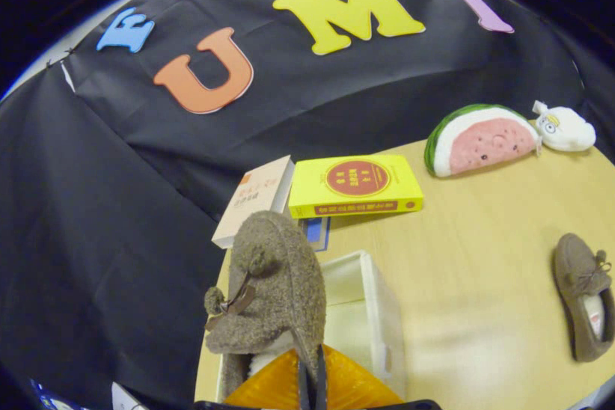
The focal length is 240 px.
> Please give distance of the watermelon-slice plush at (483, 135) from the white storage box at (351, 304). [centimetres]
46.2 centimetres
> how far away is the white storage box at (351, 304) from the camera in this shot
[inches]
14.5 inches
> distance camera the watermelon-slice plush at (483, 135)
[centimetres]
36.3 centimetres
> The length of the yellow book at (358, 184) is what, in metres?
0.260 metres
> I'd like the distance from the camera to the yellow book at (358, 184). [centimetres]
46.8 centimetres
